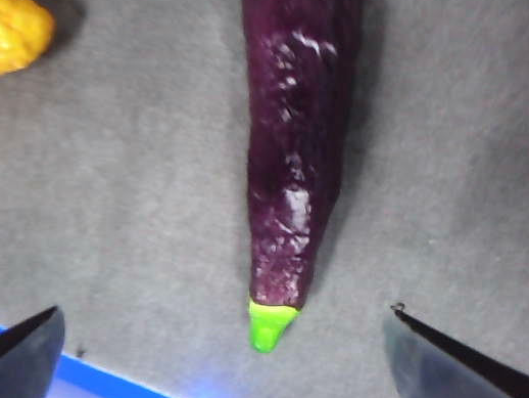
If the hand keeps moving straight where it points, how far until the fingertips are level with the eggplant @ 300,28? The axial distance from the jaws to the eggplant @ 300,28 is 51 millimetres.
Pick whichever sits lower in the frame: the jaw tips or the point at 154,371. In the frame, the point at 154,371 appears lower than the jaw tips.
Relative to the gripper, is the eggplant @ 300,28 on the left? nope
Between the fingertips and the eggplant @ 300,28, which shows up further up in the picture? In the picture, the eggplant @ 300,28 appears further up.
